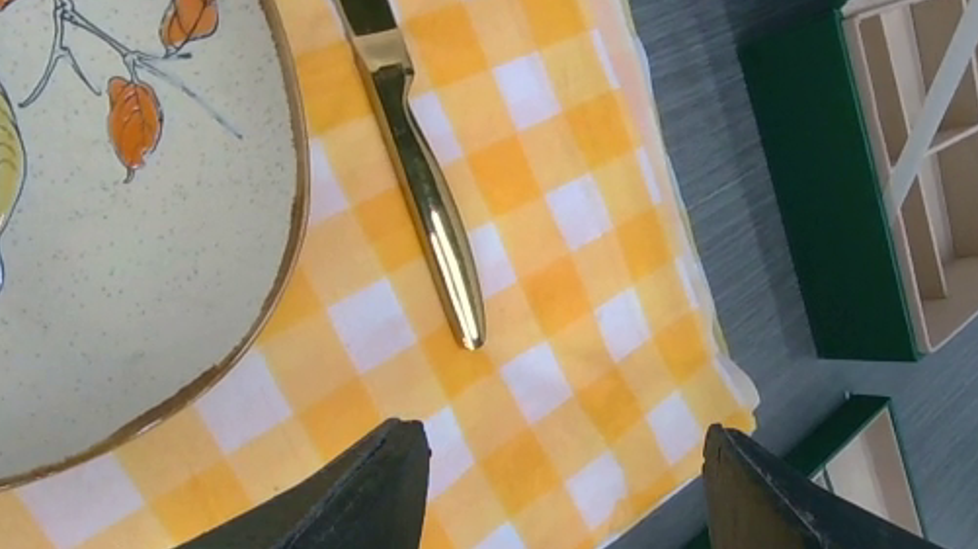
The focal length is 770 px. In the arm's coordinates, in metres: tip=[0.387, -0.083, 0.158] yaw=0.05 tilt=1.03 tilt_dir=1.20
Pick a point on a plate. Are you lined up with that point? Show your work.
Plate: at (133, 153)
Spot straight below the gripper: (340, 402)
Gap right in the image ≈ -0.064 m
Gap up in the image ≈ 0.074 m
Image right, in the arm's axes = (cos(yaw), sin(yaw)) = (cos(0.05), sin(0.05)) = (0.999, 0.050)
Image up, in the arm's axes = (-sin(yaw), cos(yaw)) = (-0.050, 0.999)
Move = gap right × image right + gap up × image up = -0.064 × (0.999, 0.050) + 0.074 × (-0.050, 0.999) = (-0.068, 0.071) m
New position = tip + move = (0.387, -0.083) + (-0.068, 0.071) = (0.319, -0.012) m
Distance to move = √((-0.068)² + 0.071²) = 0.098 m
Lined up (within 0.02 m)? 0.098 ≥ 0.02, so no
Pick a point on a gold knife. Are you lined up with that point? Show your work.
Gold knife: at (385, 63)
Spot straight below the gripper: (340, 402)
Gap right in the image ≈ 0.013 m
Gap up in the image ≈ 0.120 m
Image right, in the arm's axes = (cos(yaw), sin(yaw)) = (cos(0.05), sin(0.05)) = (0.999, 0.050)
Image up, in the arm's axes = (-sin(yaw), cos(yaw)) = (-0.050, 0.999)
Move = gap right × image right + gap up × image up = 0.013 × (0.999, 0.050) + 0.120 × (-0.050, 0.999) = (0.007, 0.121) m
New position = tip + move = (0.387, -0.083) + (0.007, 0.121) = (0.394, 0.038) m
Distance to move = √(0.007² + 0.121²) = 0.121 m
Lined up (within 0.02 m)? 0.121 ≥ 0.02, so no
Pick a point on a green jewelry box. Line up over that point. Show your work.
Green jewelry box: at (815, 102)
Spot straight below the gripper: (340, 402)
Gap right in the image ≈ 0.212 m
Gap up in the image ≈ 0.137 m
Image right, in the arm's axes = (cos(yaw), sin(yaw)) = (cos(0.05), sin(0.05)) = (0.999, 0.050)
Image up, in the arm's axes = (-sin(yaw), cos(yaw)) = (-0.050, 0.999)
Move = gap right × image right + gap up × image up = 0.212 × (0.999, 0.050) + 0.137 × (-0.050, 0.999) = (0.205, 0.147) m
New position = tip + move = (0.387, -0.083) + (0.205, 0.147) = (0.592, 0.064) m
Distance to move = √(0.205² + 0.147²) = 0.252 m
Lined up already (within 0.02 m)? 0.252 ≥ 0.02, so no
